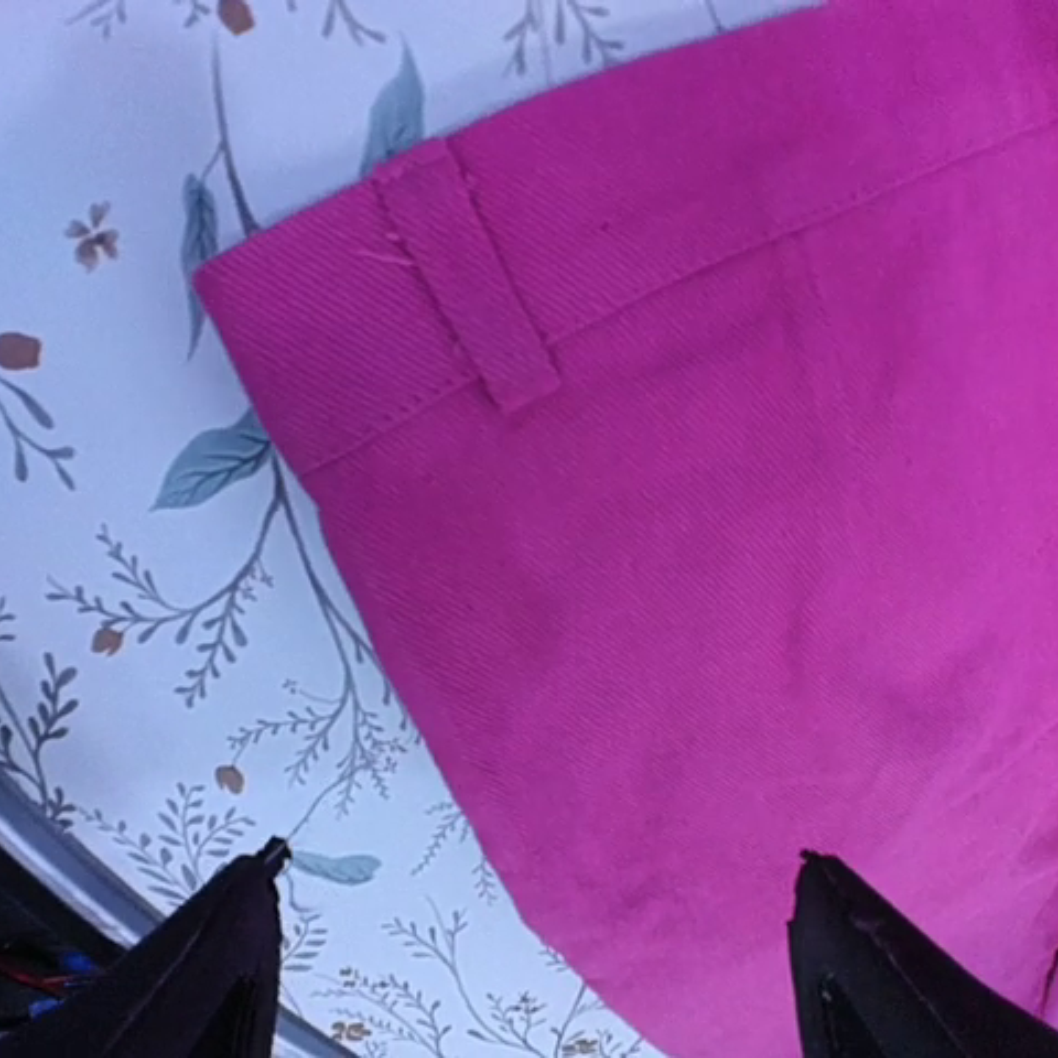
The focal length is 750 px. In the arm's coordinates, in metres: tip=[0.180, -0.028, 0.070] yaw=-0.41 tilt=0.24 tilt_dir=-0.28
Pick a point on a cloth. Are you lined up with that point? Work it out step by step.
Cloth: pixel (761, 508)
Going straight down, the gripper lands at: (465, 660)
Error right in the picture ≈ 0.063 m
Error up in the picture ≈ 0.026 m
Picture right, in the arm's axes = (cos(yaw), sin(yaw)) = (cos(-0.41), sin(-0.41)) = (0.917, -0.399)
Picture up, in the arm's axes = (-sin(yaw), cos(yaw)) = (0.399, 0.917)
Move = error right × picture right + error up × picture up = 0.063 × (0.917, -0.399) + 0.026 × (0.399, 0.917) = (0.068, -0.001) m
New position = tip + move = (0.180, -0.028) + (0.068, -0.001) = (0.248, -0.029) m
Distance to move = √(0.068² + (-0.001)²) = 0.068 m
Lined up (within 0.02 m)? 0.068 ≥ 0.02, so no
